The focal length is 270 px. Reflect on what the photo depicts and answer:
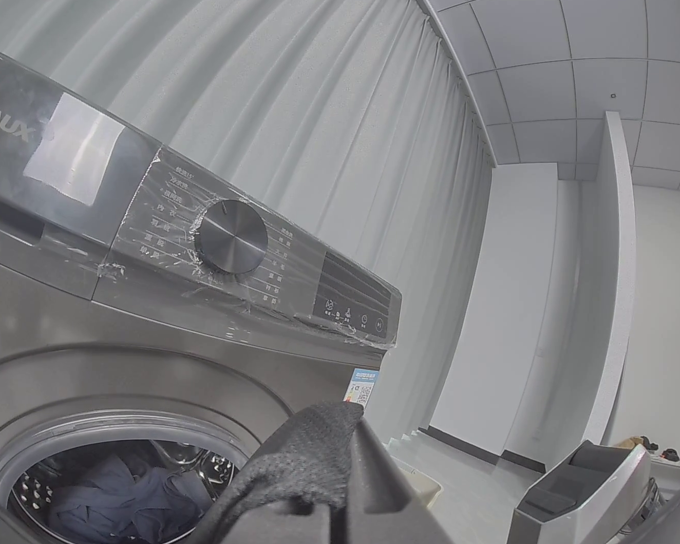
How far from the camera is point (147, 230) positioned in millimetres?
158

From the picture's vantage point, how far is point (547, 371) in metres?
1.884

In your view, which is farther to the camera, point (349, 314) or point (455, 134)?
point (455, 134)

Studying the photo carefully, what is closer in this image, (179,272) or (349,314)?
(179,272)

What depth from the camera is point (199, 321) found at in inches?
7.72

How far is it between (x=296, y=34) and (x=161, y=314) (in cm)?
110.0

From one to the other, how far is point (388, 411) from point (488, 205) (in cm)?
221.9

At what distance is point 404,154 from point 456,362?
1.860 meters

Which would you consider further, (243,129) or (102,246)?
(243,129)

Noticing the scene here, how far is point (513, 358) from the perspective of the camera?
6.552 feet

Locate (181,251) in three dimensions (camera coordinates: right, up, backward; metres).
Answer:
(-0.116, 0.015, -0.176)

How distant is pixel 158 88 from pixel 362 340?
2.480 ft

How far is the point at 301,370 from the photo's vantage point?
11.12 inches

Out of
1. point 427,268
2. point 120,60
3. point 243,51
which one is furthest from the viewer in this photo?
point 427,268

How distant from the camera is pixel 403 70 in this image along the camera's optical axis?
1.266 m

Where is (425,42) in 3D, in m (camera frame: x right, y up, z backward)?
(0.593, 1.556, -1.421)

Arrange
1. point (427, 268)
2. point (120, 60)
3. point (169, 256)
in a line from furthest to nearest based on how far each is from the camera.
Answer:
point (427, 268)
point (120, 60)
point (169, 256)

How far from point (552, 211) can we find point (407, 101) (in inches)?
75.52

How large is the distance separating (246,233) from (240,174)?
0.632 metres

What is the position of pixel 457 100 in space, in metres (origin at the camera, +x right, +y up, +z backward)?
(0.963, 1.380, -1.829)

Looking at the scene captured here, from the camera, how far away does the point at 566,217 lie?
6.980 feet

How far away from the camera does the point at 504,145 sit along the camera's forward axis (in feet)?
7.630

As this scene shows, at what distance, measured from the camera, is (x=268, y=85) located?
0.736 meters
